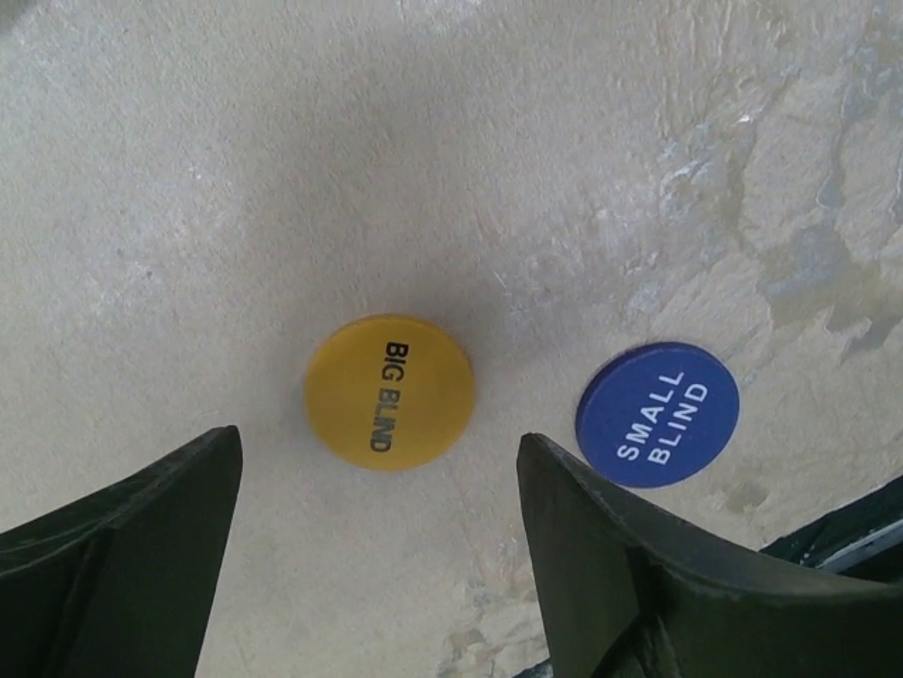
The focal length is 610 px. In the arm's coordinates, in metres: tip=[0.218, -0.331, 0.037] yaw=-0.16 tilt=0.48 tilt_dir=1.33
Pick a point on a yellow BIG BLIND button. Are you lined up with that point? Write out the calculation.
Yellow BIG BLIND button: pixel (390, 382)
Spot straight below the gripper: (378, 400)
Offset right in the picture: about 0.003 m
Offset up in the picture: about 0.006 m
Picture right, in the arm's axes = (cos(yaw), sin(yaw)) = (cos(-0.16), sin(-0.16)) = (0.987, -0.159)
Picture up, in the arm's axes = (-sin(yaw), cos(yaw)) = (0.159, 0.987)
Move = offset right * picture right + offset up * picture up = 0.003 * (0.987, -0.159) + 0.006 * (0.159, 0.987) = (0.004, 0.005) m
New position = tip + move = (0.218, -0.331) + (0.004, 0.005) = (0.222, -0.326) m
Distance to move = sqrt(0.004^2 + 0.005^2) = 0.006 m
Lined up (within 0.02 m)? 0.006 < 0.02, so yes
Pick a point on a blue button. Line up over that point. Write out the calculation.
Blue button: pixel (661, 403)
Spot straight below the gripper: (378, 400)
Offset right in the picture: about 0.082 m
Offset up in the picture: about -0.003 m
Picture right, in the arm's axes = (cos(yaw), sin(yaw)) = (cos(-0.16), sin(-0.16)) = (0.987, -0.159)
Picture up, in the arm's axes = (-sin(yaw), cos(yaw)) = (0.159, 0.987)
Move = offset right * picture right + offset up * picture up = 0.082 * (0.987, -0.159) + (-0.003) * (0.159, 0.987) = (0.080, -0.016) m
New position = tip + move = (0.218, -0.331) + (0.080, -0.016) = (0.298, -0.347) m
Distance to move = sqrt(0.080^2 + (-0.016)^2) = 0.082 m
Lined up already (within 0.02 m)? 0.082 >= 0.02, so no
